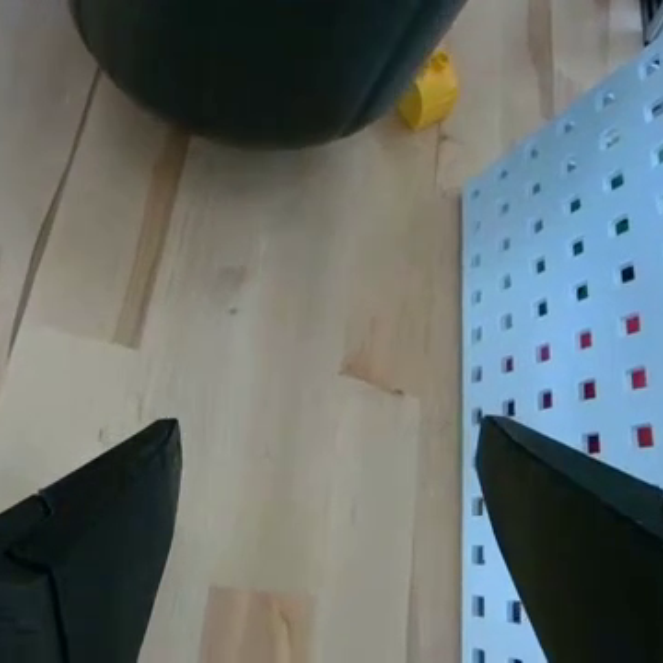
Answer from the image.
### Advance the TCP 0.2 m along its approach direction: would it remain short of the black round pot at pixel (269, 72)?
No.

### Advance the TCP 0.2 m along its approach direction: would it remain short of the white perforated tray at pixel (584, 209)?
No.

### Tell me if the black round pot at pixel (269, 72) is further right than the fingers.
No.

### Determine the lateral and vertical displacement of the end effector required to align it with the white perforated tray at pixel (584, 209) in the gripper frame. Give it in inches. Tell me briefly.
You'd move 4.5 in to the right and 0.9 in up.

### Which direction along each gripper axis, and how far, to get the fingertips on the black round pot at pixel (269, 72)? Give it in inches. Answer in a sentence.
Go 0.6 in to the left, 2.8 in up and 4.3 in forward.

